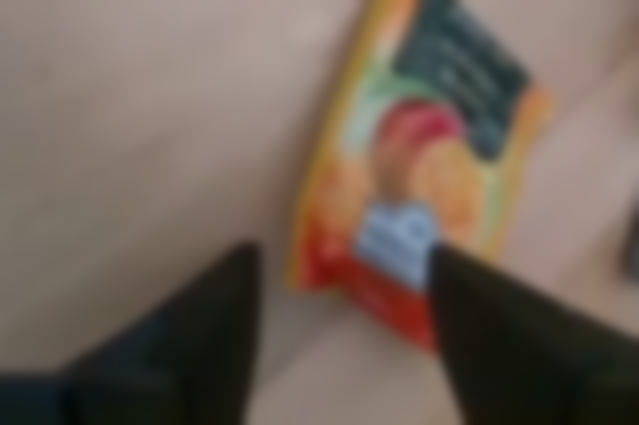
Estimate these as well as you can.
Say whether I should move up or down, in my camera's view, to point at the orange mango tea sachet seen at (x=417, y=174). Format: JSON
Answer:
{"answer": "up"}
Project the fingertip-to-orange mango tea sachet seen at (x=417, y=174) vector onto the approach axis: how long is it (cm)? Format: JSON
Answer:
{"answer_cm": 1.4}
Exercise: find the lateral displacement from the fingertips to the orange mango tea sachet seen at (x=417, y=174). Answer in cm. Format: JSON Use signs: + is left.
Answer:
{"left_cm": -1.6}
